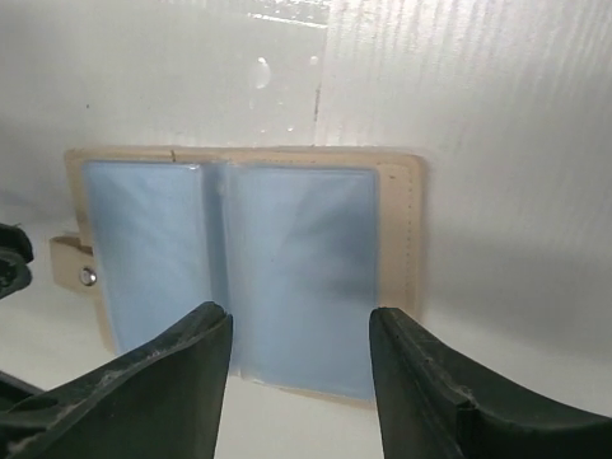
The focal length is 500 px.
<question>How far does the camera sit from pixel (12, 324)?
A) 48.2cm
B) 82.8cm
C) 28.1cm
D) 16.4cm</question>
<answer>C) 28.1cm</answer>
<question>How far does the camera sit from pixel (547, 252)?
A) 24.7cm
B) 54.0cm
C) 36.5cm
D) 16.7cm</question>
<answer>D) 16.7cm</answer>
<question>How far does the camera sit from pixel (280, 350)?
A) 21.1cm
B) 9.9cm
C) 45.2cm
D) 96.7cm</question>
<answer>A) 21.1cm</answer>
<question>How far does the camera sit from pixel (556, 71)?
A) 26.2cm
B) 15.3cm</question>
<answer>B) 15.3cm</answer>
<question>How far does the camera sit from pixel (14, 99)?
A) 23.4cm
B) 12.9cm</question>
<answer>A) 23.4cm</answer>
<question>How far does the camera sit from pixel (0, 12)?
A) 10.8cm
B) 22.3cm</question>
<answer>B) 22.3cm</answer>
